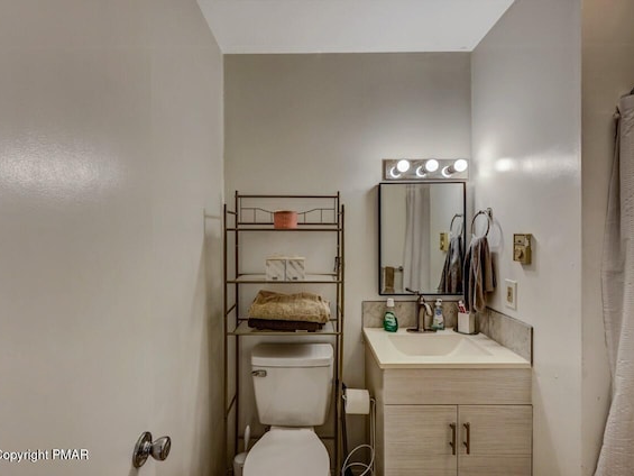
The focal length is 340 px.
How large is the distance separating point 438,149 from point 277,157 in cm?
95

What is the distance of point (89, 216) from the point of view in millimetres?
654

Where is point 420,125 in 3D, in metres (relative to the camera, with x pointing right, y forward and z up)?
(0.60, 2.01, 0.66)

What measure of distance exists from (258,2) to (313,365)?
176 centimetres

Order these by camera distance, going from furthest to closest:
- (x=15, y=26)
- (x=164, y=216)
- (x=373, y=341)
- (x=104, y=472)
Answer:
1. (x=373, y=341)
2. (x=164, y=216)
3. (x=104, y=472)
4. (x=15, y=26)

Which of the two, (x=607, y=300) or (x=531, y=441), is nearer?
(x=607, y=300)

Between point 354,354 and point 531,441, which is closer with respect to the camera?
point 531,441

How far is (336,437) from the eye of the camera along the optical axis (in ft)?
5.86

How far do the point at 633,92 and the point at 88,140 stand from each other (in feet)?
5.32

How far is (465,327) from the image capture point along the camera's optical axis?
1900 mm

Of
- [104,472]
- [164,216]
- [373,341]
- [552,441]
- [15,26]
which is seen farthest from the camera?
[373,341]

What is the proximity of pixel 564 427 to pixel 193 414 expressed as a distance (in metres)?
1.43

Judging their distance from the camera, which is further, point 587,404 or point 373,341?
point 373,341

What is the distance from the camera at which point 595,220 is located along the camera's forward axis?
3.93 ft

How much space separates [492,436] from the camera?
148 centimetres

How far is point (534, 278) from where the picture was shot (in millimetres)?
1459

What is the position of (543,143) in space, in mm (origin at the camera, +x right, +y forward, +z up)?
(913, 1395, 383)

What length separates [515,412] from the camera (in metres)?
1.48

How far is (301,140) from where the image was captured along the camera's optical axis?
1990 mm

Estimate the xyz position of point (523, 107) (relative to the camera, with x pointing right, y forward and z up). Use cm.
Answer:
(91, 152, 58)

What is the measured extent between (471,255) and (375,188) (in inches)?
25.3

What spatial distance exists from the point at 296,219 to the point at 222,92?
2.87 ft

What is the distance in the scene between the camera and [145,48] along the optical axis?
0.95 m
